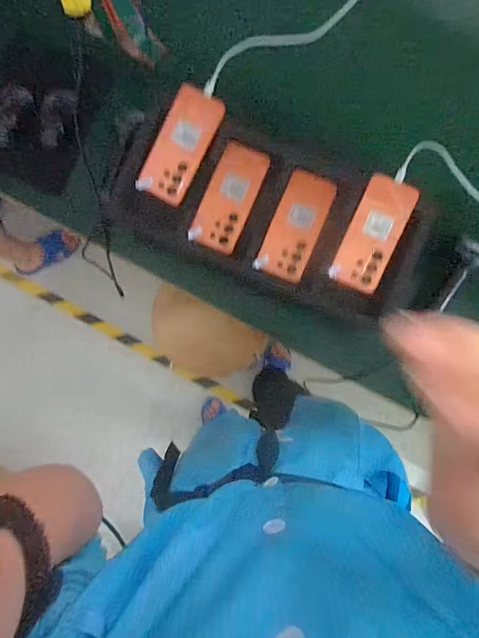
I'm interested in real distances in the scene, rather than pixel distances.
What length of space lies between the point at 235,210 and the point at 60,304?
38.34 inches

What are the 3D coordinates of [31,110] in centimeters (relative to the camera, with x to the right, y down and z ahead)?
(-38.4, -38.5, 71.5)

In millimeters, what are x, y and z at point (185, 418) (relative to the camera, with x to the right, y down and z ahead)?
(-192, 354, 1380)

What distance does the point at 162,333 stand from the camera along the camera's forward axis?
3.409ft

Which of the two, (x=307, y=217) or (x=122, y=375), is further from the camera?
(x=122, y=375)

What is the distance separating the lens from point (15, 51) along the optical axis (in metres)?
0.750

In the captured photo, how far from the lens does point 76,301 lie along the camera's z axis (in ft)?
4.439

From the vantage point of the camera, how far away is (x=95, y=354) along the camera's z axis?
1.396 m

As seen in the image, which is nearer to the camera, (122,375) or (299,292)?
(299,292)

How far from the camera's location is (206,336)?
1080mm

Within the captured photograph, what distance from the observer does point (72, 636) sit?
0.756ft

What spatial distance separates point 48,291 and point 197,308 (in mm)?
638

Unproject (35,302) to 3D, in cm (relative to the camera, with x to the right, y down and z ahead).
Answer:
(-72.1, -6.0, 136.9)

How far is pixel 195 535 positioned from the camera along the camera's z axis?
1.058 feet

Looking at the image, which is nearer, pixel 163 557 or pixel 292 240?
pixel 163 557

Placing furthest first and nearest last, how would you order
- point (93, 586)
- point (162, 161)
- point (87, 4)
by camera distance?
point (162, 161) > point (87, 4) > point (93, 586)

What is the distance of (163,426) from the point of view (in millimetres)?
1385

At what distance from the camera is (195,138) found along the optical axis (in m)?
0.606

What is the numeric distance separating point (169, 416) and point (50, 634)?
46.31 inches

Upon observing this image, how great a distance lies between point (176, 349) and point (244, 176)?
1.910 feet

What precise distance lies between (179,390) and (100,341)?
1.103ft

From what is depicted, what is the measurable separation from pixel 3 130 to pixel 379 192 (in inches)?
26.27

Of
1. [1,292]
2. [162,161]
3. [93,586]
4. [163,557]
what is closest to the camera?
[93,586]
